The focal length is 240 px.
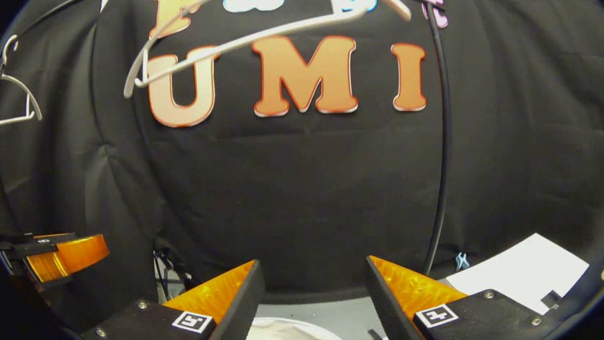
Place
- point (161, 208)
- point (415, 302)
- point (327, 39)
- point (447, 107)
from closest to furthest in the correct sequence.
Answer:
point (415, 302) < point (447, 107) < point (327, 39) < point (161, 208)

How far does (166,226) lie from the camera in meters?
0.891

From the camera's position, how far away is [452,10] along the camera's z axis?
2.353 feet

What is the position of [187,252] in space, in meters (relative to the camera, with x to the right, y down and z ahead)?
(-0.541, 0.451, 0.942)

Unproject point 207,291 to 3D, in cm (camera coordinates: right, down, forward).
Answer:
(-5.1, 7.5, 10.1)

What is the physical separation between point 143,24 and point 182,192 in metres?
0.821

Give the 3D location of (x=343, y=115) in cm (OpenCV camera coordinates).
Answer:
(15.1, -22.4, 80.8)

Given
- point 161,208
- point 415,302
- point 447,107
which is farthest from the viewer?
point 161,208

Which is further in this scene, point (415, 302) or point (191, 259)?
point (191, 259)

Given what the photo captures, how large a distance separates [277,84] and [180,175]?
1.795 ft

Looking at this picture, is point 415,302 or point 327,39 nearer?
point 415,302

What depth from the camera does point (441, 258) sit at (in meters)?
1.112

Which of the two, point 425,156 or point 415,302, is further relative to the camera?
point 425,156

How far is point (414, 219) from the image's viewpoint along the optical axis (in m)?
0.967

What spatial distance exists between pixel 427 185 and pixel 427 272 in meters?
0.568

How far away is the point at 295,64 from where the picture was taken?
752 millimetres

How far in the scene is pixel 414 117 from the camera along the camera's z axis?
2.733 ft

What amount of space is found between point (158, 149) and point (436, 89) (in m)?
1.187

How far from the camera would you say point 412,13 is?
713 millimetres

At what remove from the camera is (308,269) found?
0.995 metres

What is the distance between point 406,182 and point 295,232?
522 millimetres

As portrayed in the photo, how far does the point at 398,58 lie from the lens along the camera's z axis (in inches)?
29.98

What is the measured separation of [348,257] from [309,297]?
0.367 metres
